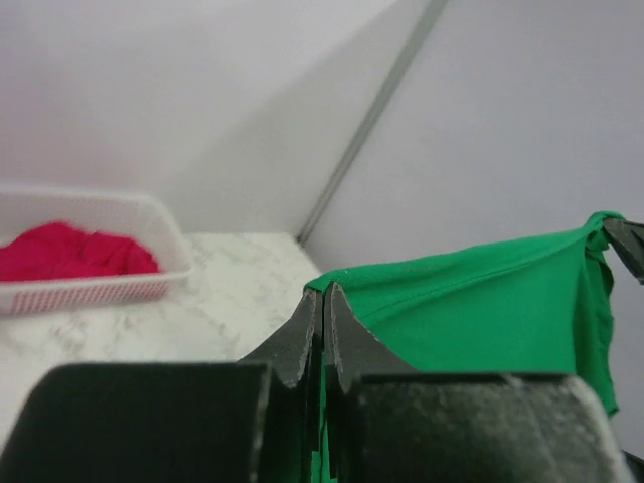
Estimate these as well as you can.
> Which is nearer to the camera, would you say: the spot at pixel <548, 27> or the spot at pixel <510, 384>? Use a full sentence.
Of the spot at pixel <548, 27> and the spot at pixel <510, 384>, the lower depth value goes to the spot at pixel <510, 384>.
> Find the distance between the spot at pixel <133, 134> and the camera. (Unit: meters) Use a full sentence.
The depth at the spot at pixel <133, 134> is 0.79 m.
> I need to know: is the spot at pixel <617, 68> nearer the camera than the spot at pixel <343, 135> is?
yes
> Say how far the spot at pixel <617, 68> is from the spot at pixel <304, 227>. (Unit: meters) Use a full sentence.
A straight line from the spot at pixel <617, 68> to the spot at pixel <304, 227> would be 0.90 m long.
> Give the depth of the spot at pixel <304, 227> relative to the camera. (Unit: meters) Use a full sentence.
The range from the camera to the spot at pixel <304, 227> is 1.32 m.
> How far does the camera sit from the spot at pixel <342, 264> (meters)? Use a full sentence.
The distance from the camera to the spot at pixel <342, 264> is 1.23 m.
